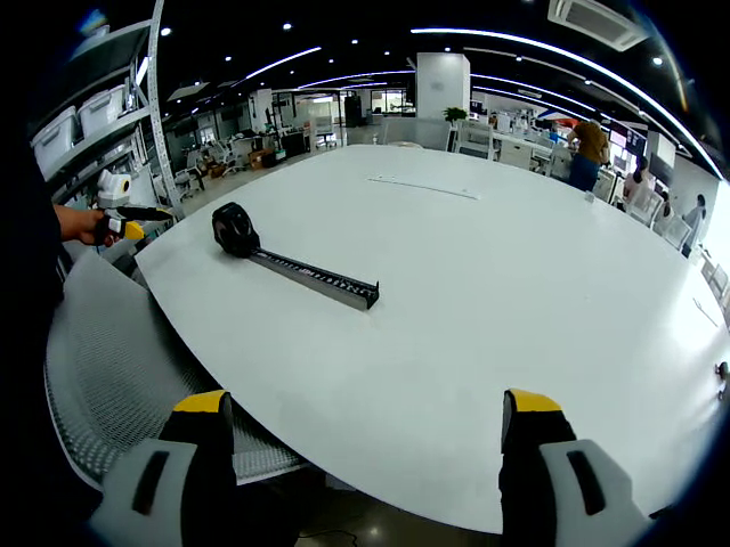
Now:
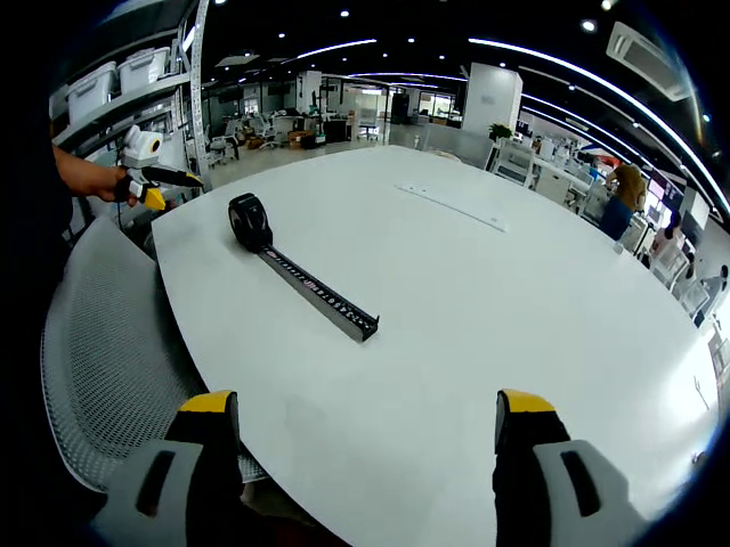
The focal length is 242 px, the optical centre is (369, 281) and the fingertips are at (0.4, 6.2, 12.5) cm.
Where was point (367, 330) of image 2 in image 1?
[370, 297]
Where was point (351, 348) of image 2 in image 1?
[356, 317]
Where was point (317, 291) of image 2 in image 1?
[314, 275]
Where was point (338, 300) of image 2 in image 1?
[335, 278]
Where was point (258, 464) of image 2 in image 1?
[291, 451]
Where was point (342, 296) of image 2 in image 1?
[339, 274]
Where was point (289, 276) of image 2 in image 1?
[282, 269]
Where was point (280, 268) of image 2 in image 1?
[272, 265]
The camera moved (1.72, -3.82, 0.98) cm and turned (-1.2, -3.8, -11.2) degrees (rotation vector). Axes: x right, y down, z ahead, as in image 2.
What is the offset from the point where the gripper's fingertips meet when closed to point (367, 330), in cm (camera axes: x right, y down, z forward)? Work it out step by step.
Match in image 1: (370, 297)
Lens distortion: small
With the camera's turn undone = (370, 297) rotated by (1.2, 3.8, 11.2) degrees = (383, 293)
Shift in y = 293 - 330 = -37 px
Pixels from centre = 293 - 281 = 12 px
Depth = (focal length · move down - pixels from centre · move ahead) / shift = (242 · (-3.82) - 12 · 0.98) / (-37) = (-924.44 - 11.76) / (-37) = -936.2 / (-37) = 25.3 cm
Right of the camera = (x - centre x) · depth / focal length = (367 - 369) · 25.3 / 242 = -0.2 cm
Down from the camera = (y - centre y) · depth / focal length = (330 - 281) · 25.3 / 242 = 5.1 cm
Offset = (right, down, depth) - fingertips = (-0.2, 5.1, 25.3) - (0.4, 6.2, 12.5) = (-0.6, -1.1, 12.8) cm
Would the fingertips close on that exact spot? no
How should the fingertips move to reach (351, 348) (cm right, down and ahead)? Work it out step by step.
Match in image 1: (356, 317)
Lens distortion: small
With the camera's turn undone = (356, 317) rotated by (1.2, 3.8, 11.2) degrees = (366, 310)
Shift in y = 310 - 348 = -38 px
Pixels from centre = 310 - 281 = 29 px
Depth = (focal length · move down - pixels from centre · move ahead) / shift = (242 · (-3.82) - 29 · 0.98) / (-38) = (-924.44 - 28.42) / (-38) = -952.86 / (-38) = 25.1 cm
Right of the camera ≈ -1.9 cm
Down from the camera ≈ 7.1 cm
Offset = (right, down, depth) - fingertips = (-1.9, 7.1, 25.1) - (0.4, 6.2, 12.5) = (-2.3, 0.9, 12.6) cm
Would the fingertips close on that exact spot? no
